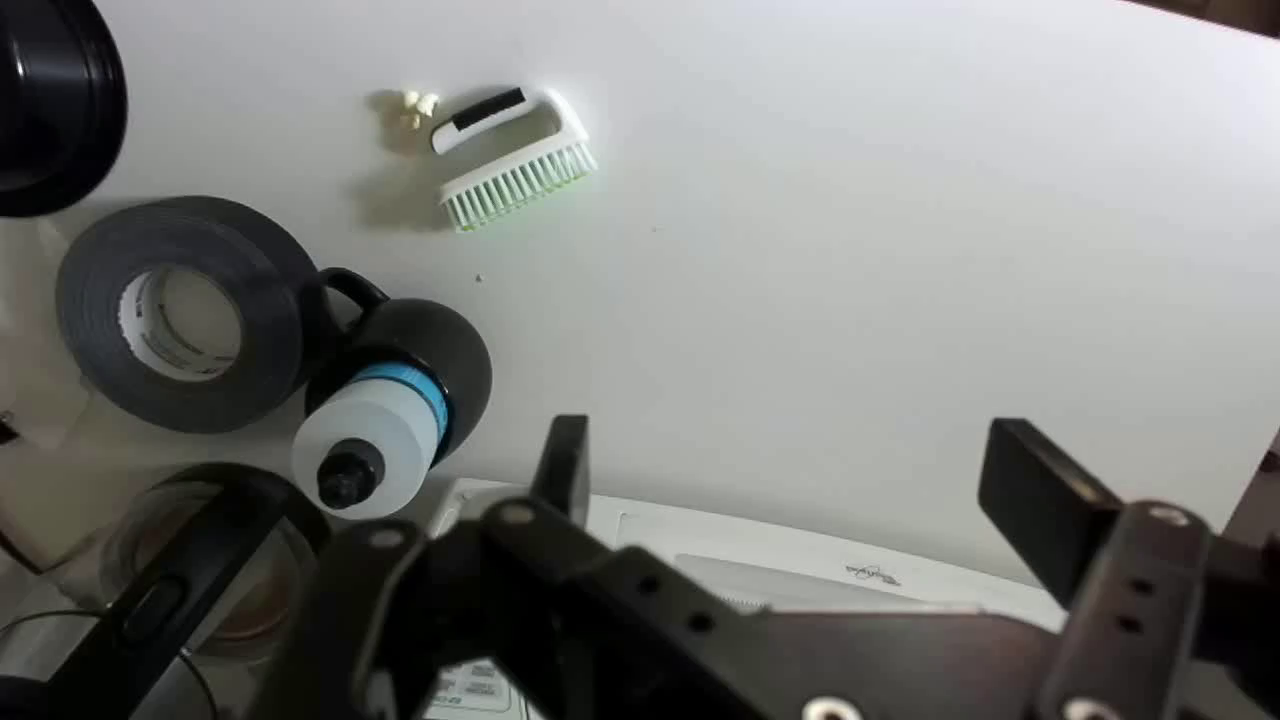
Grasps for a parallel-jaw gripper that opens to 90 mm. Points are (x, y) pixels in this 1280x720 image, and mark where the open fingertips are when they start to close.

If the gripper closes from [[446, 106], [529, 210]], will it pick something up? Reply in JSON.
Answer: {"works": true}

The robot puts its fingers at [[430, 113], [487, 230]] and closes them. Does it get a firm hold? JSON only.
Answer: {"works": true}

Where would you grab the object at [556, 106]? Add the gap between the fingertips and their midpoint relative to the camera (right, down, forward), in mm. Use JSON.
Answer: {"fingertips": [[476, 84], [538, 212]], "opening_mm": 87, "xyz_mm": [-88, -137, 475]}

